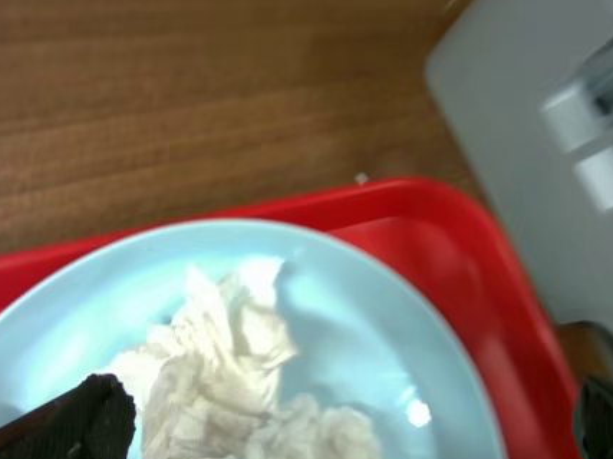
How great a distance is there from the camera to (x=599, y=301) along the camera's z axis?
190mm

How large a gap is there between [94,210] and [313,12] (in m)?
0.155

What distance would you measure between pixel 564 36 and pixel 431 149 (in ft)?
0.269

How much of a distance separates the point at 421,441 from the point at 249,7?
0.220m

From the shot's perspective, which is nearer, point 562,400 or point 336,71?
point 562,400

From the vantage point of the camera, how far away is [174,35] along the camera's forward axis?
8.94 inches

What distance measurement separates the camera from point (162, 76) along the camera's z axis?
0.217 meters

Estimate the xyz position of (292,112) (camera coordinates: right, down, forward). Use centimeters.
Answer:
(-0.6, -5.6, 22.6)

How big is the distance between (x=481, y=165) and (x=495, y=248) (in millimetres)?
47

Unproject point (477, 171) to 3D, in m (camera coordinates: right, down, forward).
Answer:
(0.088, -0.030, 0.231)

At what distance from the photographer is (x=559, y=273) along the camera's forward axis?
20.4cm

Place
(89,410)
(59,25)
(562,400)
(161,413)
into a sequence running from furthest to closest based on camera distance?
(59,25)
(562,400)
(161,413)
(89,410)

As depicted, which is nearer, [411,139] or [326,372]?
[326,372]

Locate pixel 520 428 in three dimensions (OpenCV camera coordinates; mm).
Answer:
(92, 85, 189)

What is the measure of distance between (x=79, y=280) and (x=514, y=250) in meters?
0.188

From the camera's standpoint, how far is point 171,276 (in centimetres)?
16.6

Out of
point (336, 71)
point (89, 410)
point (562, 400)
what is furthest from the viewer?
point (336, 71)

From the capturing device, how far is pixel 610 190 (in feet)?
0.567

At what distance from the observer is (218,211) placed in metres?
0.182

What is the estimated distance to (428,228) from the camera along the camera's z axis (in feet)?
0.706

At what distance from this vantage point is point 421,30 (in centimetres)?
27.0

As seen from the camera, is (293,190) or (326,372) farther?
(293,190)

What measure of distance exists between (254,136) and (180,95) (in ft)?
0.123
